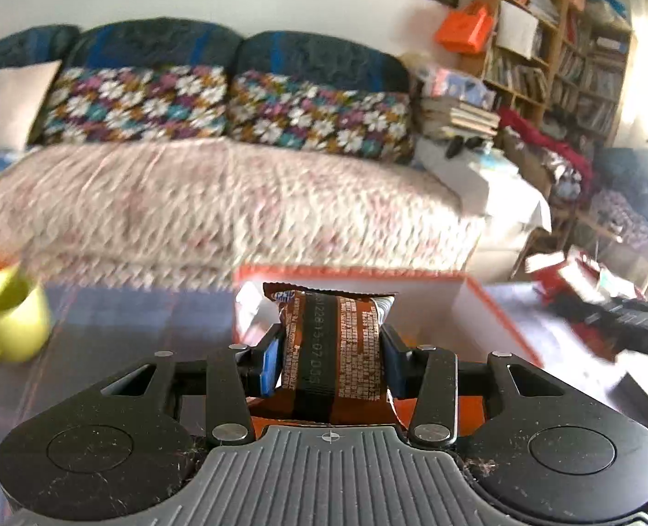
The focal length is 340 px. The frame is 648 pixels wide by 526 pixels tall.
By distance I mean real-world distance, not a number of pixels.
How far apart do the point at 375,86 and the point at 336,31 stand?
402mm

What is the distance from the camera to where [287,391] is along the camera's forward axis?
11.6 cm

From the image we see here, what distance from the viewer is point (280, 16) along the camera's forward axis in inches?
51.23

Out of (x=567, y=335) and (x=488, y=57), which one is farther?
(x=488, y=57)

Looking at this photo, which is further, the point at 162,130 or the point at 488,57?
the point at 488,57

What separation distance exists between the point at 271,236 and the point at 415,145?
873 millimetres

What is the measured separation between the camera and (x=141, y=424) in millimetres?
59

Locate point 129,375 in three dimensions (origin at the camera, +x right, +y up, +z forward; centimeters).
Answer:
(-5.3, -3.1, 8.0)

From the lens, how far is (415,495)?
4.5 cm

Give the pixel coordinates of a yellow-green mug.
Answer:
[8,323]

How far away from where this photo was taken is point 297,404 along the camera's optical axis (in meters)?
0.115

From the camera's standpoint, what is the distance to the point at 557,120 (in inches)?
72.30

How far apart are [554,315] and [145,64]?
1506mm

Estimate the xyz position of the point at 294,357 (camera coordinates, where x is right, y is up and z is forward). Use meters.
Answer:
(-0.011, -0.035, 0.123)

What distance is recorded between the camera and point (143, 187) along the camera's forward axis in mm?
705

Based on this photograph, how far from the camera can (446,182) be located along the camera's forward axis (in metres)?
1.154

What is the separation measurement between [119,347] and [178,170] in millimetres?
609

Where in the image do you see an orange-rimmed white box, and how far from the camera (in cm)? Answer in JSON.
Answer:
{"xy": [498, 314], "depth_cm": 35.9}

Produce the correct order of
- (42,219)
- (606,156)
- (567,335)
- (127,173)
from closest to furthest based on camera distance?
(567,335) < (42,219) < (127,173) < (606,156)
